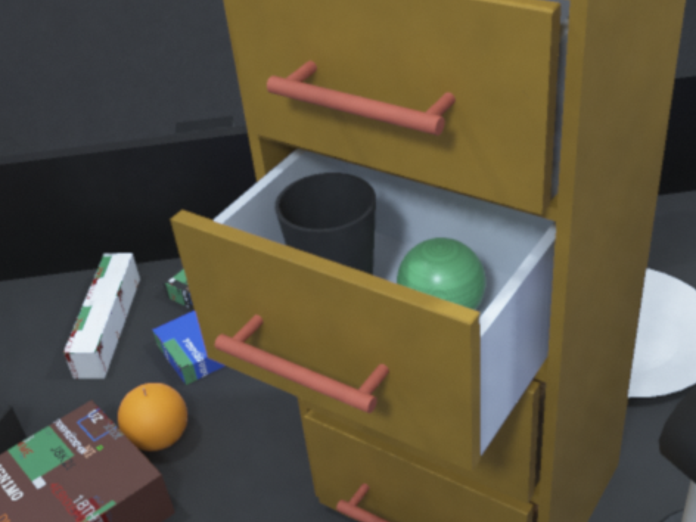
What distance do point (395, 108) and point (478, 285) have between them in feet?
0.60

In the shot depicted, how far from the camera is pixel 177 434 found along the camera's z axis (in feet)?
3.38

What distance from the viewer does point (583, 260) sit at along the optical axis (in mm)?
636

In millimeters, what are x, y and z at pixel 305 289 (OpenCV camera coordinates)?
(-27, 18, 601)

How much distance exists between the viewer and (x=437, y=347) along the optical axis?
22.09 inches

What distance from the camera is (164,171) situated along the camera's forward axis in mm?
1279

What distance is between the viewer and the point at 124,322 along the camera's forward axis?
1.23 meters

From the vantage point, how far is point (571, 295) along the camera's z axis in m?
0.64

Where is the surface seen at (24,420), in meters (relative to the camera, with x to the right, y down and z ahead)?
(-0.378, 0.187, 1.107)

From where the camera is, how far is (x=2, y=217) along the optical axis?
1300 millimetres

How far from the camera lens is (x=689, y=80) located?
126.7cm

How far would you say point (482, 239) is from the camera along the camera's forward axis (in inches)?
29.81

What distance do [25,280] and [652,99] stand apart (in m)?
0.94

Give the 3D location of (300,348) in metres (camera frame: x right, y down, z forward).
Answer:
(-0.033, 0.060, 0.644)
